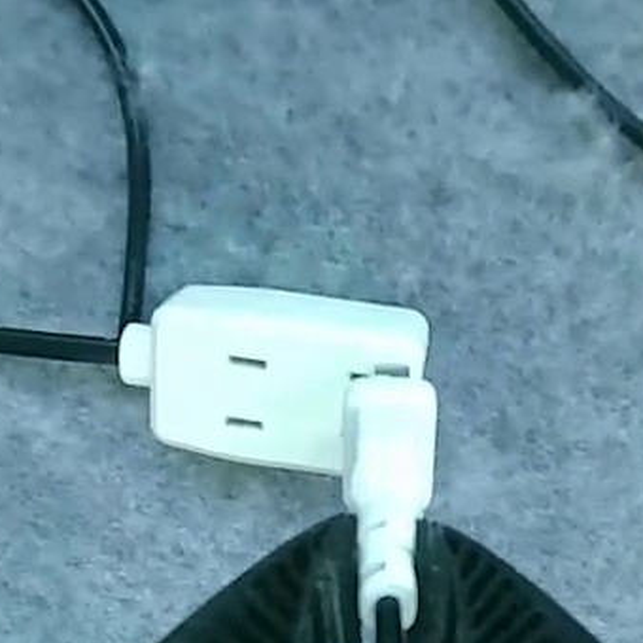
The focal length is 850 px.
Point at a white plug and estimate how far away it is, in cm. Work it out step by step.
Location: (390, 451)
Edge pixels: (347, 503), (428, 503)
Size in the image = 428 - 347 = 81 px
Real size ≈ 1.3 cm
Depth = focal length × real size / size in the image = 850 × 1.3 / 81 = 13.6 cm
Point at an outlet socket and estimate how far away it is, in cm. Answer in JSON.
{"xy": [246, 373], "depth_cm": 15.2}
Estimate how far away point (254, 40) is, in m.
0.150
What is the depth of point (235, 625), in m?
0.104
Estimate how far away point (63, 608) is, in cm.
19.7
